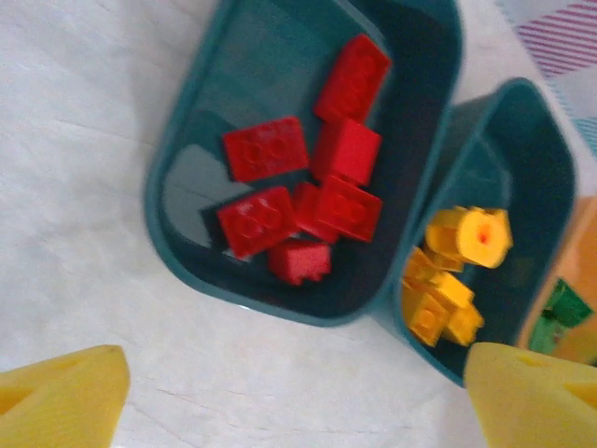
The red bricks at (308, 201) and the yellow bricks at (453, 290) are 0.141 m apart.
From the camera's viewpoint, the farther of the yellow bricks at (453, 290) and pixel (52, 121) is the yellow bricks at (453, 290).
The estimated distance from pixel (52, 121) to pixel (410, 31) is 0.248 m.
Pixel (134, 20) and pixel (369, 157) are 0.172 m apart.
